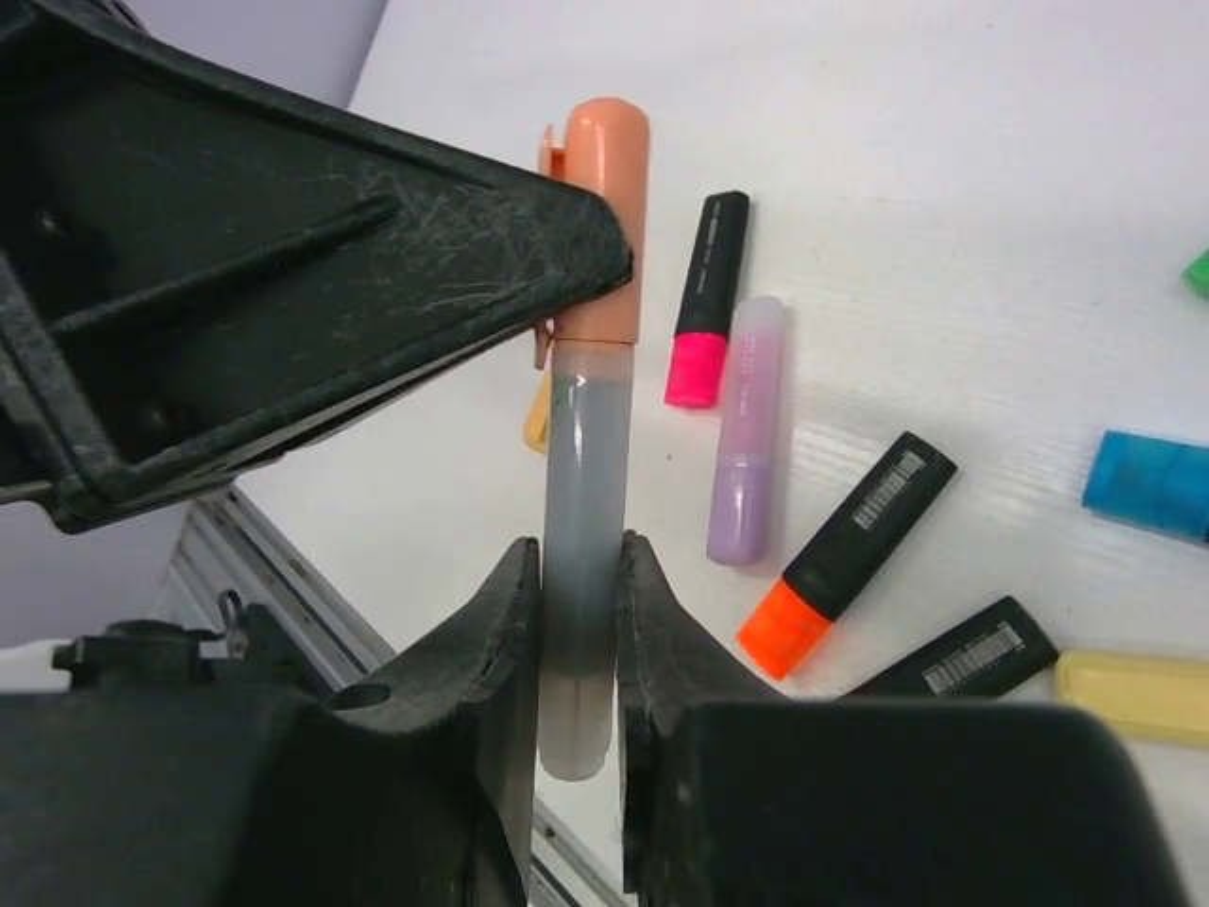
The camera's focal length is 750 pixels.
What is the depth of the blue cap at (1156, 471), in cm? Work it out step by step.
True size ≈ 2.6 cm
Edge pixels: (1143, 527), (1165, 440)
Size in the image = √((1165 − 1143)² + (527 − 440)²) = 90 px
Depth = focal length × true size / size in the image = 750 × 2.6 / 90 = 21.7 cm
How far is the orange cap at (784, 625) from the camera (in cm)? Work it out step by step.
True size ≈ 3.0 cm
Edge pixels: (754, 659), (805, 603)
Size in the image = √((805 − 754)² + (659 − 603)²) = 76 px
Depth = focal length × true size / size in the image = 750 × 3.0 / 76 = 29.6 cm
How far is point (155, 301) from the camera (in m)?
0.106
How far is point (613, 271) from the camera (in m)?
0.119
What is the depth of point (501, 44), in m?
0.536
